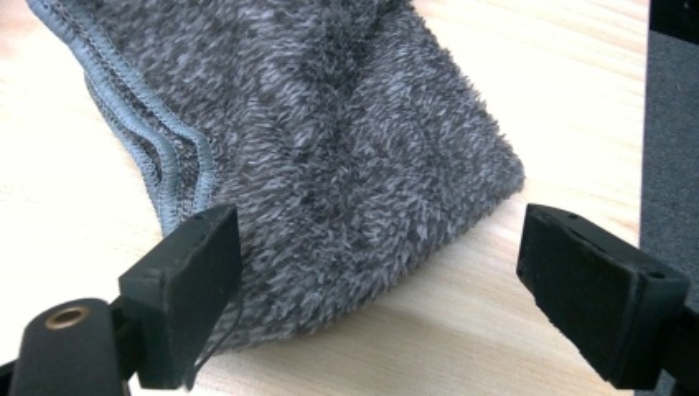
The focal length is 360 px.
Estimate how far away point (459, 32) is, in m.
0.173
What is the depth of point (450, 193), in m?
0.128
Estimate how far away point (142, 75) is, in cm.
13.0
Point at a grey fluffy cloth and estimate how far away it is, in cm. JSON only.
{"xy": [294, 109], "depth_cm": 12.6}
